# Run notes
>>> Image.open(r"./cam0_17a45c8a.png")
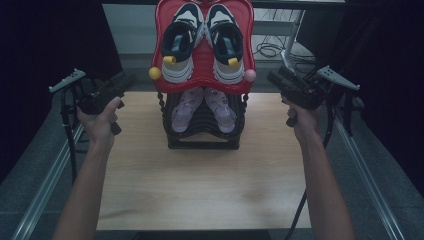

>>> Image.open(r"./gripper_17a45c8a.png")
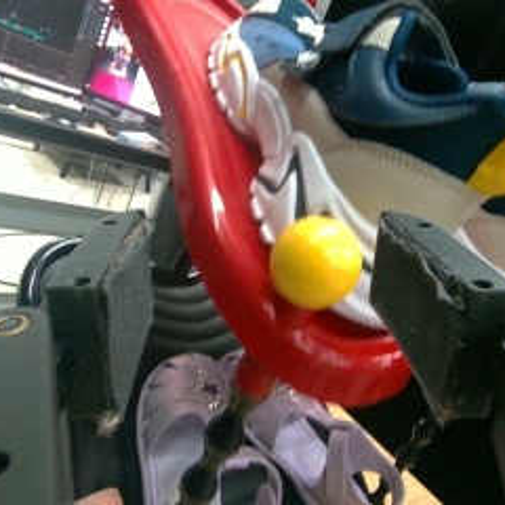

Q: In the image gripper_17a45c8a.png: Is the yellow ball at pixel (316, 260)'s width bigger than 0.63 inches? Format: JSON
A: {"value": true}
